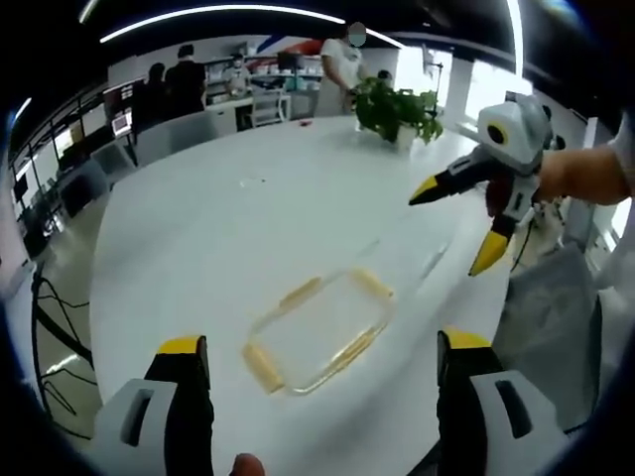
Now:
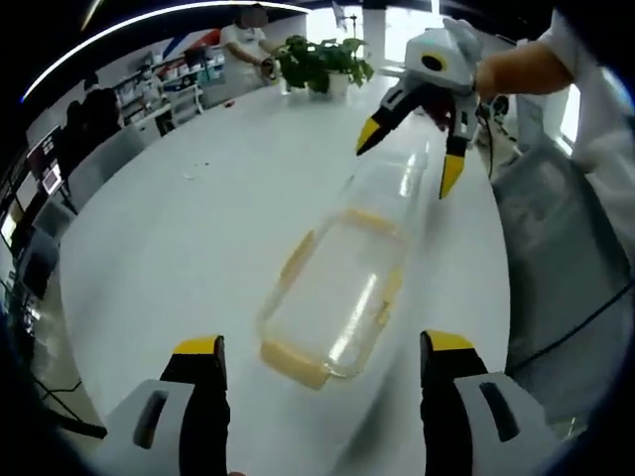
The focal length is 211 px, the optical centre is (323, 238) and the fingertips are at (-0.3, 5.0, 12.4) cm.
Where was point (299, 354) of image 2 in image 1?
[267, 362]
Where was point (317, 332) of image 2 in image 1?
[289, 355]
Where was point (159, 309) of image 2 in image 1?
[180, 290]
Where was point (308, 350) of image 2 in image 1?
[275, 362]
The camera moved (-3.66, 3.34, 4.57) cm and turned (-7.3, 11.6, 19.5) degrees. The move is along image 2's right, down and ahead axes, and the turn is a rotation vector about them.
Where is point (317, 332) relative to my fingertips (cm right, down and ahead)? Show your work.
Same point in image 1: (289, 355)
Lens distortion: large, but it mostly cancels out here
Corrected for the turn = (289, 355) rotated by (7.3, -11.6, -19.5) degrees = (284, 337)
Shift in x = 284 - 317 = -33 px
Pixels from centre = 284 - 323 = -39 px
Depth = (focal length * move right - pixels from centre * move ahead) / shift = (211 * (-3.66) - (-39) * 4.57) / (-33) = (-772.26 - (-178.23)) / (-33) = -594.03 / (-33) = 18.0 cm
Right of the camera ≈ -0.5 cm
Down from the camera ≈ 8.6 cm
Offset = (right, down, depth) - fingertips = (-0.5, 8.6, 18.0) - (-0.3, 5.0, 12.4) = (-0.2, 3.6, 5.6) cm
Between the fingers? no
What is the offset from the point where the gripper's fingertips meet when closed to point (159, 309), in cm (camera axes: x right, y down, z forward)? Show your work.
Same point in image 1: (180, 290)
Lens distortion: too large to triangulate
Estimated depth ≈ 19.3 cm
Right of the camera ≈ -20.5 cm
Down from the camera ≈ 8.9 cm
Offset = (right, down, depth) - fingertips = (-20.5, 8.9, 19.3) - (-0.3, 5.0, 12.4) = (-20.2, 3.9, 6.9) cm
Between the fingers? no
